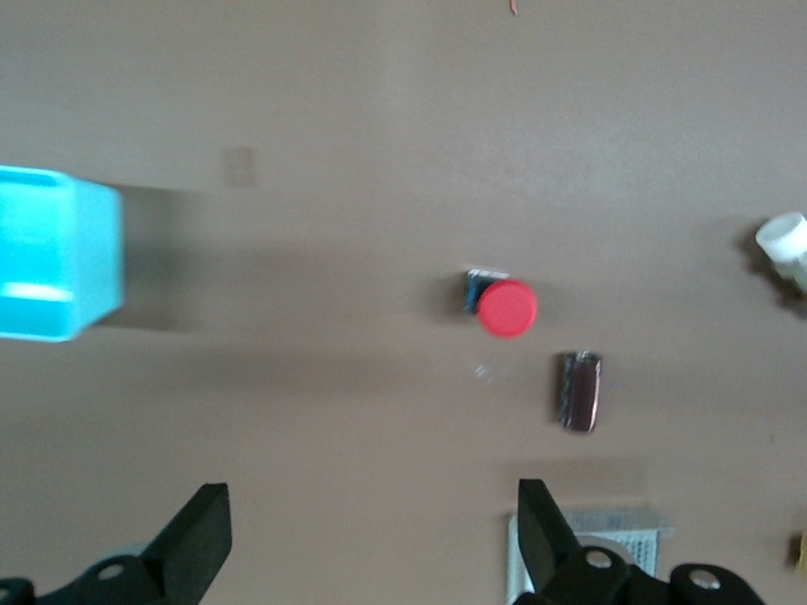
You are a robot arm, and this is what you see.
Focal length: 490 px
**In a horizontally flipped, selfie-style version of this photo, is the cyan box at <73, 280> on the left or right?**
right

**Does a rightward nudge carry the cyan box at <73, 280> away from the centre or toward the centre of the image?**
toward the centre

